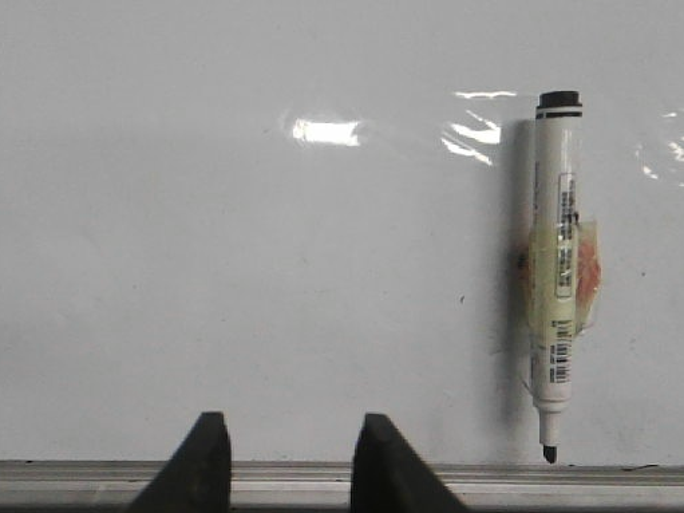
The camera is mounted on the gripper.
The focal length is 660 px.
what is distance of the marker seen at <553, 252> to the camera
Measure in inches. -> 9.4 inches
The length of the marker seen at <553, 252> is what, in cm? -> 13.7 centimeters
